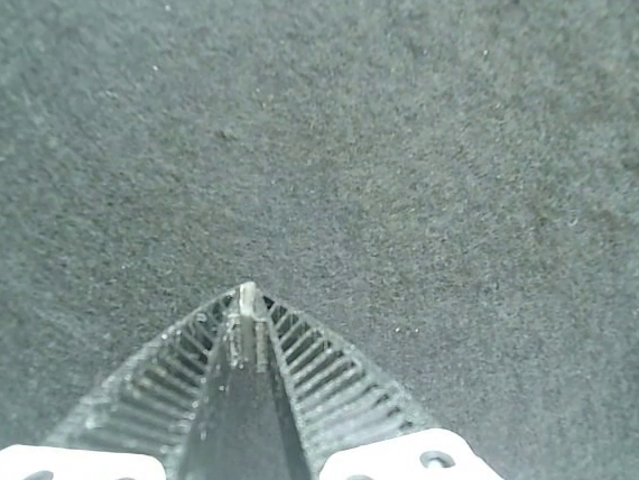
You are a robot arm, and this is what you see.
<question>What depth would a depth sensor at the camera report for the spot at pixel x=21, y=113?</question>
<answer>Somewhere near 139 mm.</answer>
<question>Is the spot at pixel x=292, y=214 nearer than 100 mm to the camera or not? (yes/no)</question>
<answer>no</answer>
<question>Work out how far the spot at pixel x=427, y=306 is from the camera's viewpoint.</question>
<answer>I'd estimate 157 mm.</answer>
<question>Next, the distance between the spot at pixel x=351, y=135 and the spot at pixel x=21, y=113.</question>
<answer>It's about 93 mm.</answer>
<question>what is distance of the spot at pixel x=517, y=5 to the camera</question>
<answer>I'd say 158 mm.</answer>
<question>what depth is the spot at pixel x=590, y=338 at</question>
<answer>Around 165 mm.</answer>
